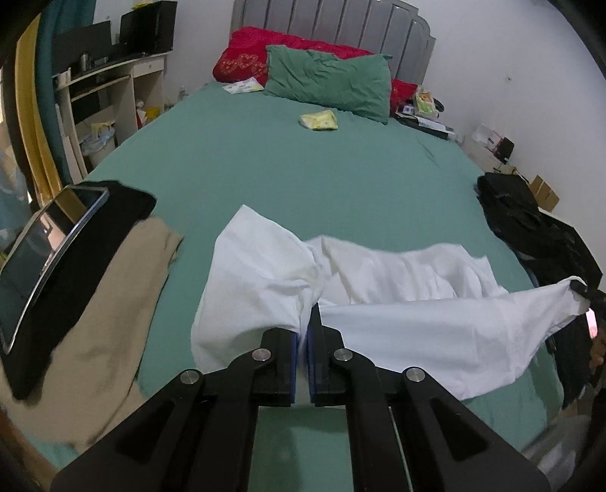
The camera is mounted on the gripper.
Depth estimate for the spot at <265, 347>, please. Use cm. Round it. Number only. 8
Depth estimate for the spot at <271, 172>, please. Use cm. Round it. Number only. 47
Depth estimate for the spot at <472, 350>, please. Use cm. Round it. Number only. 18
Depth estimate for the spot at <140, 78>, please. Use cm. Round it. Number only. 108
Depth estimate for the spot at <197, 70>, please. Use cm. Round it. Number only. 131
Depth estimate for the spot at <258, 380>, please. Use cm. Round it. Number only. 7
